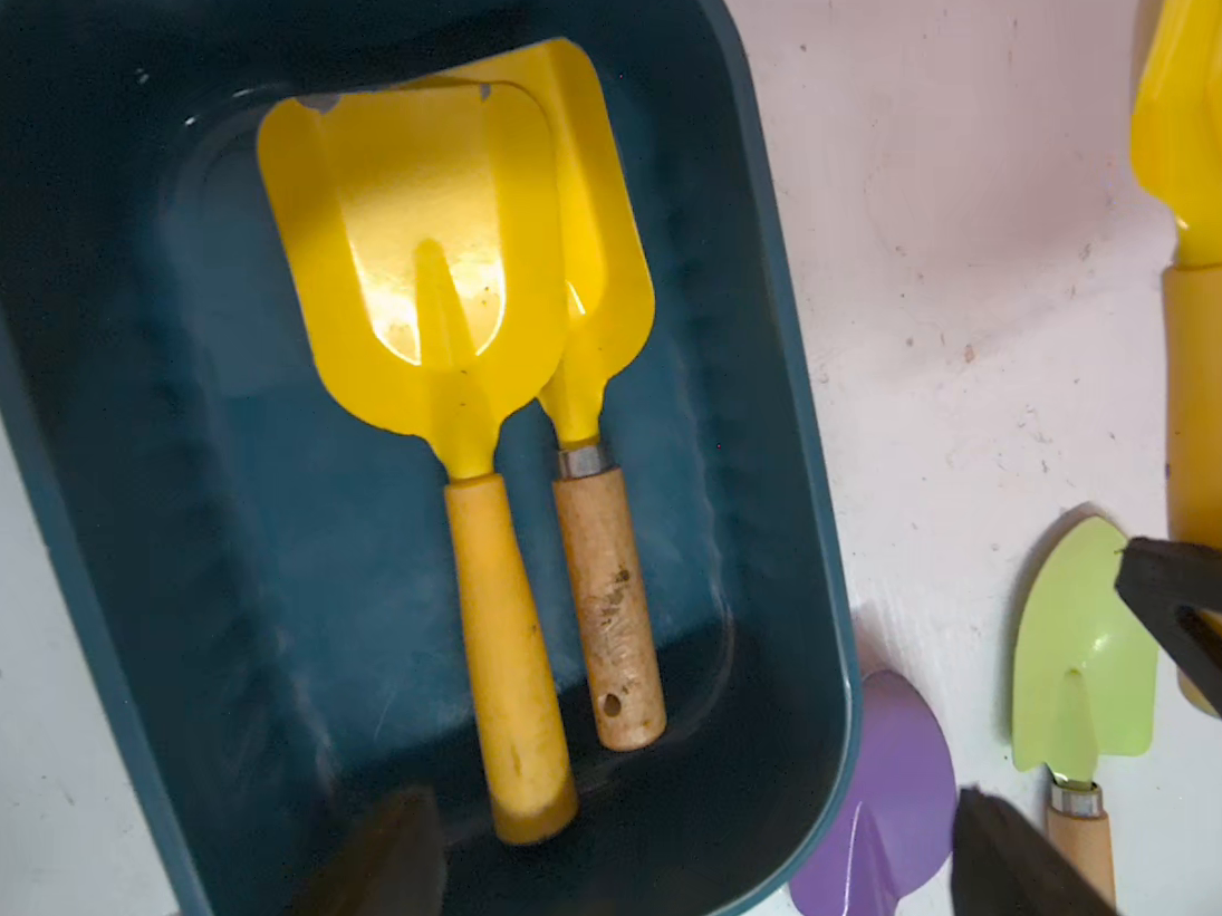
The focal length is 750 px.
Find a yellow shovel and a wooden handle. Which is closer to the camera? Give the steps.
Yellow shovel: at (413, 192), depth ~ 19.1 cm
Wooden handle: at (592, 499), depth ~ 21.7 cm
Compare the depths: 19.1 < 21.7
Answer: yellow shovel
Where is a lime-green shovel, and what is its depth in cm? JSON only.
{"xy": [1083, 647], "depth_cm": 30.5}
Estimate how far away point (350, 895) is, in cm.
7.5
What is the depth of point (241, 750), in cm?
19.4
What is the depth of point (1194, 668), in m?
0.18
